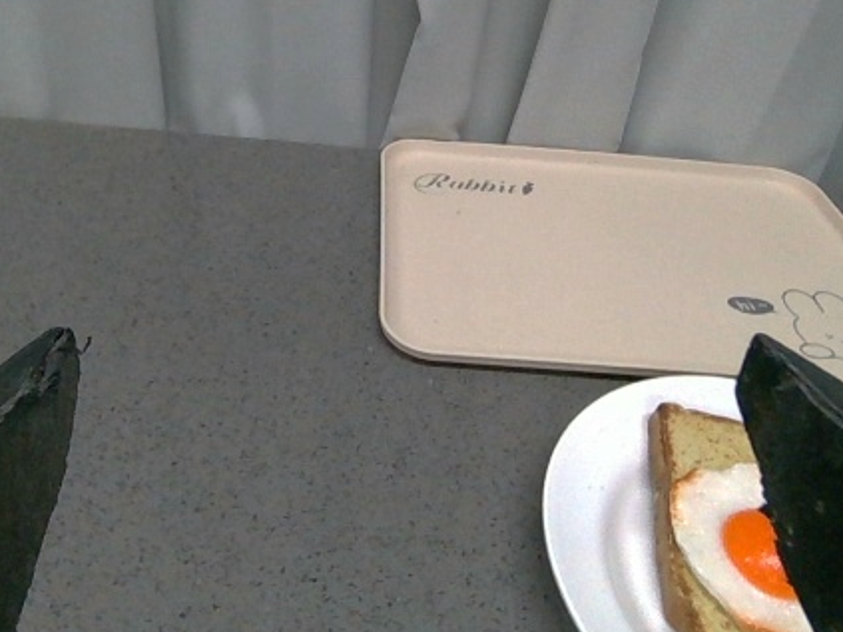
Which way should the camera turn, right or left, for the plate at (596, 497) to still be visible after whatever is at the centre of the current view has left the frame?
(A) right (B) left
A
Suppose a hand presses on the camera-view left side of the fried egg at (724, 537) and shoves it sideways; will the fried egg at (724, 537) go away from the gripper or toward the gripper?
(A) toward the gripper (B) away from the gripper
B
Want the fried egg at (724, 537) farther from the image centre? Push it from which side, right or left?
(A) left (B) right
A
